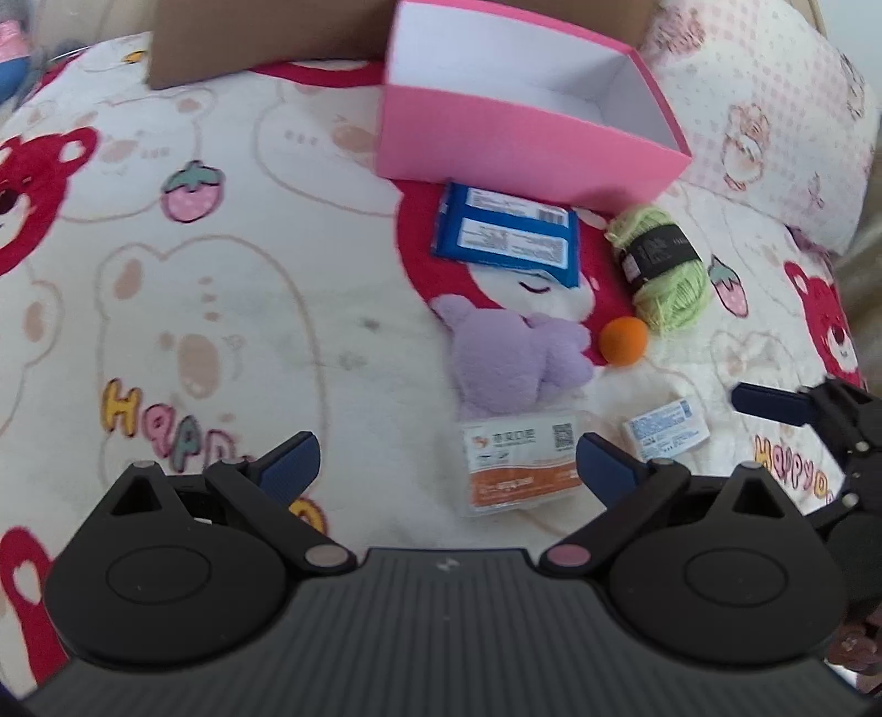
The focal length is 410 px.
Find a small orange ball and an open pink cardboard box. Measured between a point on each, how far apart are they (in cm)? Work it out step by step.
Small orange ball: at (624, 341), depth ≈ 30.5 cm
Open pink cardboard box: at (513, 138), depth ≈ 29.7 cm
Gap in the image plane ≈ 18.3 cm
Depth gap = 30.5 - 29.7 = 0.8 cm
Distance = √(gap in the image plane² + depth gap²) = √(18.3² + 0.8²) = 18.3 cm
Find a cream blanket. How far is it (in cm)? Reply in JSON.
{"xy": [232, 309], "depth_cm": 26.7}
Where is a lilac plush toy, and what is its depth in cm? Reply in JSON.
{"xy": [507, 353], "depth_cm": 26.7}
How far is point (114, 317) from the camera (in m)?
0.239
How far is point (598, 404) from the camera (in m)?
0.303
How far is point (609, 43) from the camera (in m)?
0.356
